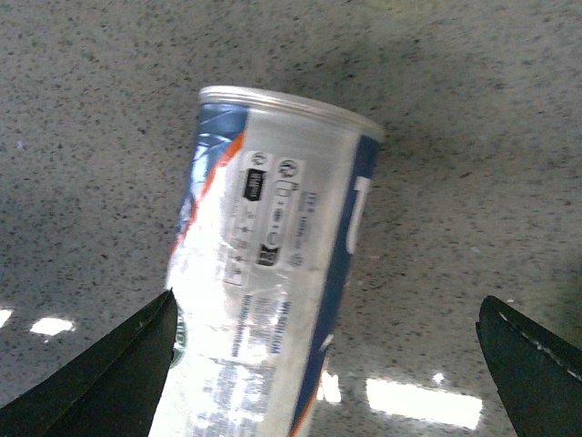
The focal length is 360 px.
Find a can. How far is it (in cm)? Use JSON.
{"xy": [279, 177], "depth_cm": 11.9}
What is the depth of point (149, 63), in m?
0.188
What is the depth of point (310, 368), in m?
0.137
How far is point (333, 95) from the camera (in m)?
0.180
